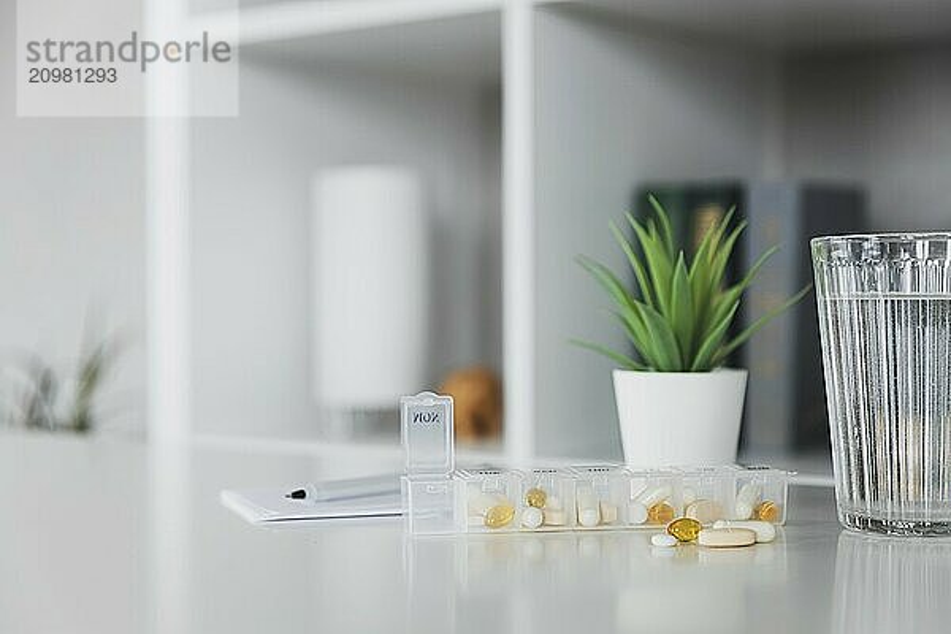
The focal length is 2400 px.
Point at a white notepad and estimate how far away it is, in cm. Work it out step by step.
Pixel: (306, 507)
Opposite edges: (222, 503), (401, 509)
Size in the image = √((401 - 222)² + (509 - 503)²) = 179 px
Real size ≈ 9.0 cm
Distance = focal length · real size / size in the image = 2400 · 9.0 / 179 = 120.7 cm
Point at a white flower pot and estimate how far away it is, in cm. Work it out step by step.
Pixel: (680, 416)
Opposite edges: (618, 419), (742, 414)
Size in the image = √((742 - 618)² + (419 - 414)²) = 124 px
Real size ≈ 6.4 cm
Distance = focal length · real size / size in the image = 2400 · 6.4 / 124 = 123.9 cm
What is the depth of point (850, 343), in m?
1.115
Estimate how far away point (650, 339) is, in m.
1.257
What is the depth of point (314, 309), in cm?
178.7
